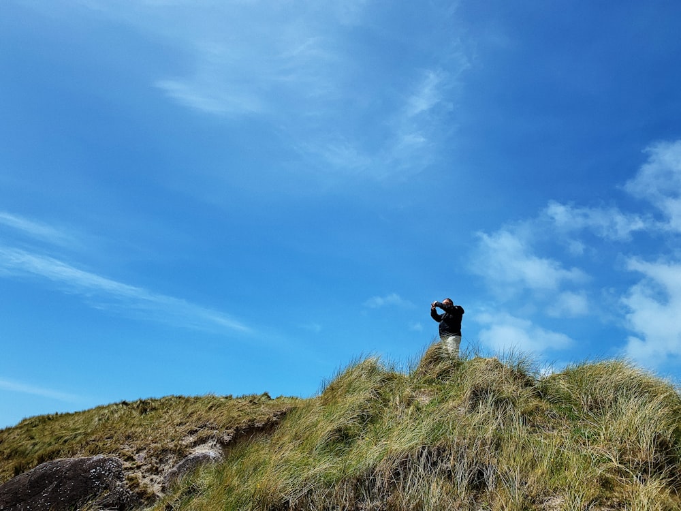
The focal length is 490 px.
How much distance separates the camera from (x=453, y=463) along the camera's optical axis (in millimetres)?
7184

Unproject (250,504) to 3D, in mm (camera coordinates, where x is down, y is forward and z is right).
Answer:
(3573, 7082, -1286)

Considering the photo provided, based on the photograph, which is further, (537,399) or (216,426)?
(216,426)

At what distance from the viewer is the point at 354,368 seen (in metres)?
10.9

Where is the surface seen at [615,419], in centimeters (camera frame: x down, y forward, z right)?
(266, 801, 446)

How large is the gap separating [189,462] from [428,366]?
5.17m

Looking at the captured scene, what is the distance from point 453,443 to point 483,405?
128 cm

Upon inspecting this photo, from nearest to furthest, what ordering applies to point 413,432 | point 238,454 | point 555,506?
point 555,506, point 413,432, point 238,454

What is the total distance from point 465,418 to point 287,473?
9.77 feet

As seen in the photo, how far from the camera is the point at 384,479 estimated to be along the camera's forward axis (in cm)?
701

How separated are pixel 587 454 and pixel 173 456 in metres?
7.46

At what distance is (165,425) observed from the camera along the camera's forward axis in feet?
36.7

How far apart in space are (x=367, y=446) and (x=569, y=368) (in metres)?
4.76

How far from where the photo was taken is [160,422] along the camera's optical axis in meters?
11.4

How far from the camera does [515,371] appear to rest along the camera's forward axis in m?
9.48

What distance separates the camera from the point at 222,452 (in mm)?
10000

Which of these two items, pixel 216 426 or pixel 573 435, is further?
pixel 216 426

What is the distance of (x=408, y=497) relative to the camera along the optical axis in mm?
6777

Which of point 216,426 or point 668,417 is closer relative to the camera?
point 668,417

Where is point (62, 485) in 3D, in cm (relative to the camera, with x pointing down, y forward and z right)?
(398, 854, -482)

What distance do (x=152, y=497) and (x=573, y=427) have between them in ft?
24.2

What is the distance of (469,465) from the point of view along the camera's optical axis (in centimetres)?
716

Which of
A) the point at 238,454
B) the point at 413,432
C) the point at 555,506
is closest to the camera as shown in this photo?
the point at 555,506
